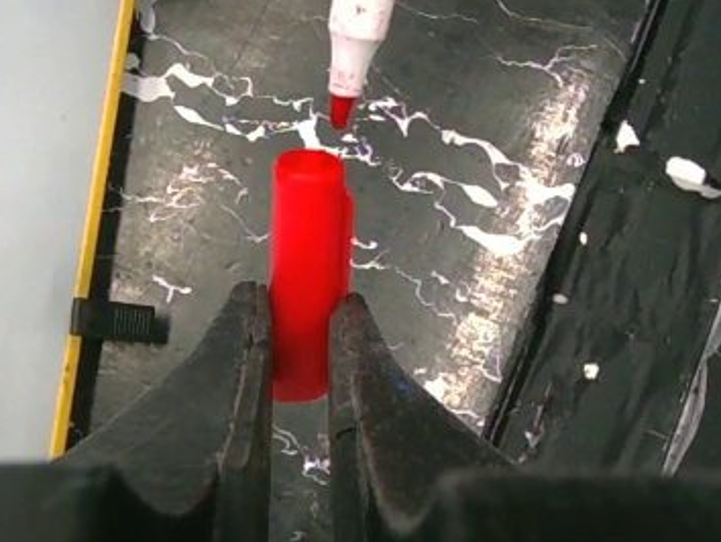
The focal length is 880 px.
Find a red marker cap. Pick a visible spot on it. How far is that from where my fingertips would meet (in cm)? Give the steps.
Where the fingertips would meet: at (300, 301), depth: about 14.9 cm
Red marker cap: at (308, 206), depth: about 13.2 cm
Forward = object depth - fingertip depth = 13.2 - 14.9 = -1.7 cm
Right of the fingertips: about 0.2 cm
Down from the fingertips: about -1.6 cm
Total distance = sqrt(forward^2 + right^2 + down^2) = sqrt((-1.7)^2 + 0.2^2 + (-1.6)^2) = 2.3 cm
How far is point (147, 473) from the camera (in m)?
0.07
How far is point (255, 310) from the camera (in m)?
0.13
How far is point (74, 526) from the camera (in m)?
0.03
